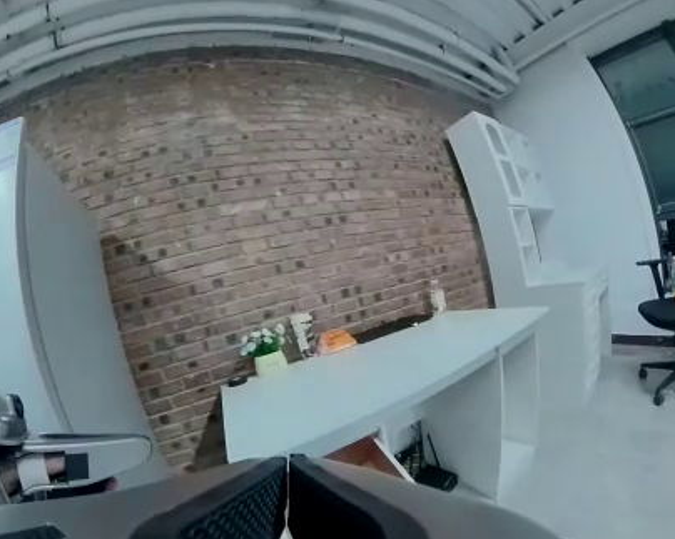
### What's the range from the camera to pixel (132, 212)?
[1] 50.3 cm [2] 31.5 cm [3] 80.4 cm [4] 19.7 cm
3

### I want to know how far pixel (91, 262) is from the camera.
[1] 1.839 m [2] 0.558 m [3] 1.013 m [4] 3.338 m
2

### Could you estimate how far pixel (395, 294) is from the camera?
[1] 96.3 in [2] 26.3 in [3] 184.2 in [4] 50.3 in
4

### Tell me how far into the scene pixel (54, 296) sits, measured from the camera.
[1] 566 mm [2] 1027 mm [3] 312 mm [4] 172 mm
3

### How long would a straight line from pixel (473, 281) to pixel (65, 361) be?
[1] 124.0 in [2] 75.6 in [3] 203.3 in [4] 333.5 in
2

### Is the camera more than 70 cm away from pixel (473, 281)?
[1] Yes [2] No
1

